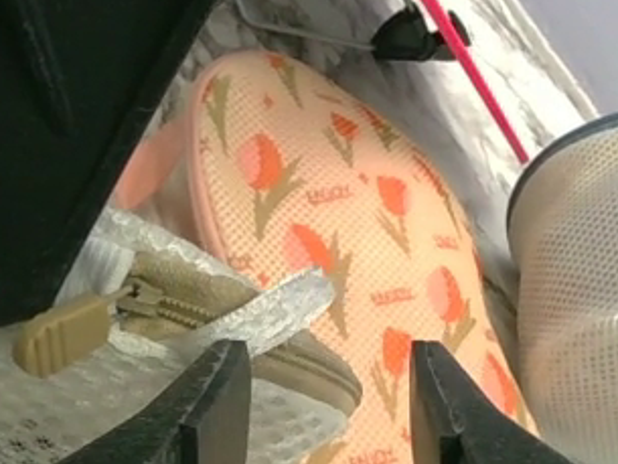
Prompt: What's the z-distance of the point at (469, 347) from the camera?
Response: 37.9 cm

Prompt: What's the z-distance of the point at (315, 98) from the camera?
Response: 42.5 cm

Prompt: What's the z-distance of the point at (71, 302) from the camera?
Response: 14.7 cm

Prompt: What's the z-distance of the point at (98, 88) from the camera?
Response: 13.3 cm

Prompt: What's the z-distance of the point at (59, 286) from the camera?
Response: 14.6 cm

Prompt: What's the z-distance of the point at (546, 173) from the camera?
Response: 46.4 cm

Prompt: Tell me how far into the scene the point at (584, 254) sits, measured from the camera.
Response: 40.3 cm

